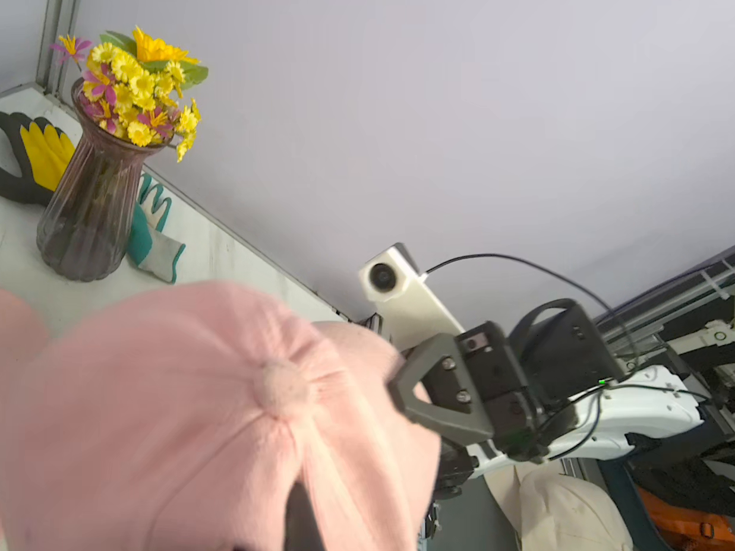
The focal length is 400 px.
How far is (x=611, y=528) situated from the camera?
704mm

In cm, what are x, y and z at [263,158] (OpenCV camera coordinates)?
(-17.9, -18.6, 65.8)

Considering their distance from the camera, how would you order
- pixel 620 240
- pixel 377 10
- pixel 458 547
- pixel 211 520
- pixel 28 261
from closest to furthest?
1. pixel 211 520
2. pixel 28 261
3. pixel 377 10
4. pixel 458 547
5. pixel 620 240

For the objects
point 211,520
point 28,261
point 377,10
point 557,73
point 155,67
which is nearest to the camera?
point 211,520

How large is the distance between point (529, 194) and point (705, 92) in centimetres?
21.0

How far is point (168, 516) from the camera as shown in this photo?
79 mm

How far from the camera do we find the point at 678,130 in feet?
2.046

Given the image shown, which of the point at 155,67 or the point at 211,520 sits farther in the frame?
the point at 155,67

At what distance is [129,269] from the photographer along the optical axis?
0.499 m

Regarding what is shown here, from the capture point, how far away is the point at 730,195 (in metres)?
0.671

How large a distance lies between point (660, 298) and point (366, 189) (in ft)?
1.624

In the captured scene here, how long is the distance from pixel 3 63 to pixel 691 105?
0.939 meters

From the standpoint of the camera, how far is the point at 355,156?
65.3 cm

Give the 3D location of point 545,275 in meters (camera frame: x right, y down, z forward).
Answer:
(0.290, 0.000, 0.760)

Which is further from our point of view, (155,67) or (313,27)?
(313,27)

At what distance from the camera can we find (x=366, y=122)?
62.3 cm

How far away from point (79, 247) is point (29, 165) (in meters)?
0.155

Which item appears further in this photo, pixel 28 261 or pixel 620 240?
pixel 620 240

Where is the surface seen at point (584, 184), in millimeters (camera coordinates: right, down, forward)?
(306, -124, 668)

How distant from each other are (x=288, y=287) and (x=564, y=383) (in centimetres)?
46.6

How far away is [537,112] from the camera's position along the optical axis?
0.613 metres

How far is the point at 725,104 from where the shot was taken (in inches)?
23.78

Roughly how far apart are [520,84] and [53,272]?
649mm
